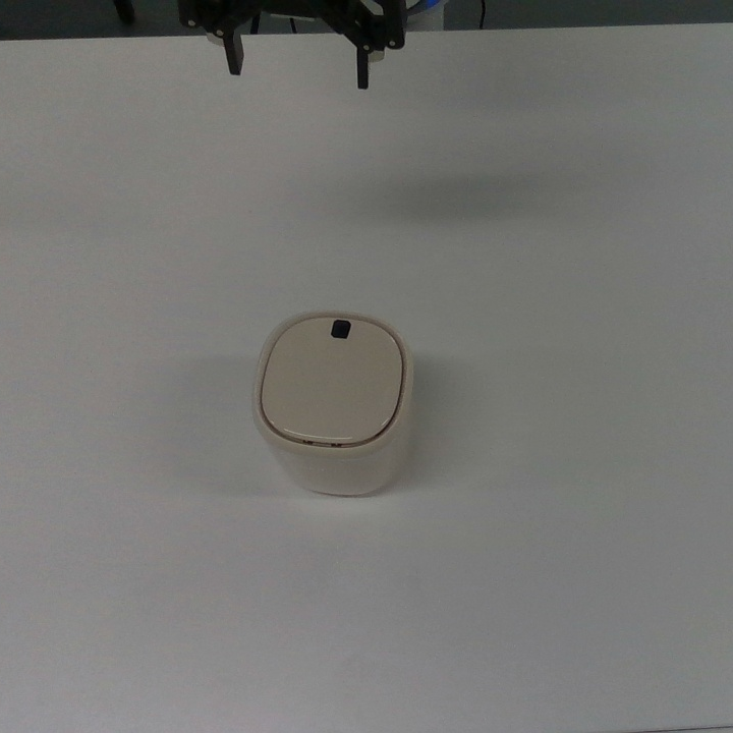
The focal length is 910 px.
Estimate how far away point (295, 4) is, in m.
0.595
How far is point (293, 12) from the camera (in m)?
0.601
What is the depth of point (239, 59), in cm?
65.5
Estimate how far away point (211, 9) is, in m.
0.615
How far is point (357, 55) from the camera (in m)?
0.632
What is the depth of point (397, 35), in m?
0.612
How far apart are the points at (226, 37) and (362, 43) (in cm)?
9.5
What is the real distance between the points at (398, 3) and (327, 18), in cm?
4.8
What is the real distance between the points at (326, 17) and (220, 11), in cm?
8.0
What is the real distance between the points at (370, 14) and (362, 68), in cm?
3.7
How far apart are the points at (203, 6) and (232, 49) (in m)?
0.034
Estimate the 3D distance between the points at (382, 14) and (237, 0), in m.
0.094
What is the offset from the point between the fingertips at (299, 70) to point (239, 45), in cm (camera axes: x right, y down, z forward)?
-4.1, -1.4, -1.3
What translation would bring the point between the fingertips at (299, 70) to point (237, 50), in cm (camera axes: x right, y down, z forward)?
-4.2, -0.9, -1.6
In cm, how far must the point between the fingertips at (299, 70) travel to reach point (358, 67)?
5.1
